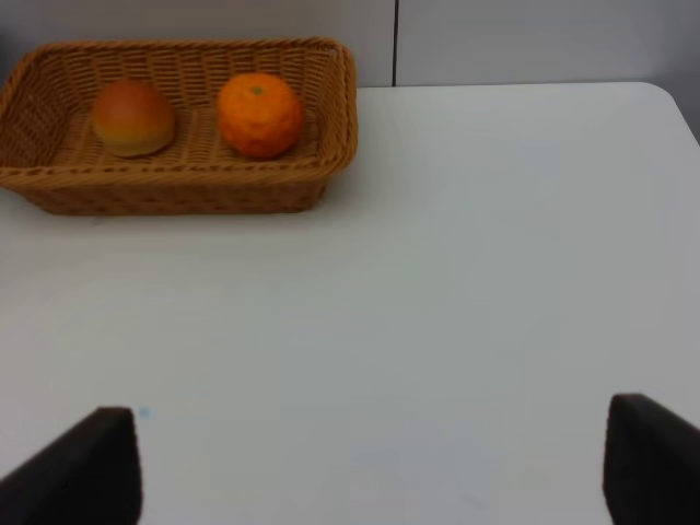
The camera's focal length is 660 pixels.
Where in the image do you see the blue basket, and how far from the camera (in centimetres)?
This image doesn't seem to have a blue basket in it.
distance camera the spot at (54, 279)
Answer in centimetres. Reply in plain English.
Depth: 50.5 centimetres.
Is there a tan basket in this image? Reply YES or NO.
YES.
